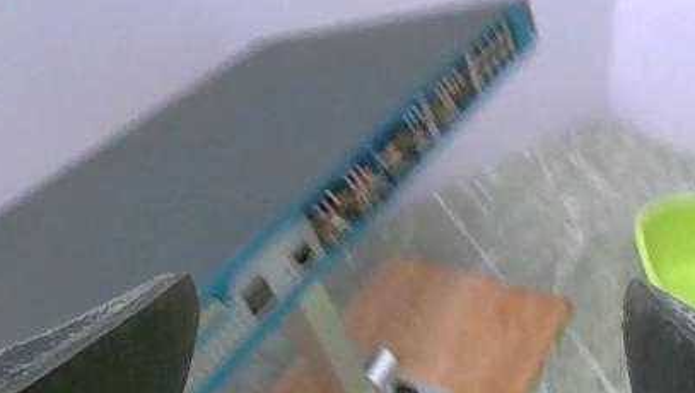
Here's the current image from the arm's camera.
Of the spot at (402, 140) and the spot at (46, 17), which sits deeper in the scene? It's the spot at (46, 17).
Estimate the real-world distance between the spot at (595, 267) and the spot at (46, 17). Close to 60.6cm.
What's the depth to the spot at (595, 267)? It's 81.7cm away.
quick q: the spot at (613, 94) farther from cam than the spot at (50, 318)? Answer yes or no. Yes.
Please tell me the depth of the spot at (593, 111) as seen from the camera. 110.7cm from the camera.
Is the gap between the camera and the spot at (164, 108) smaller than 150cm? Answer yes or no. Yes.
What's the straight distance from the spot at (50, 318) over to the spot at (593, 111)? Straight line: 92.0cm.
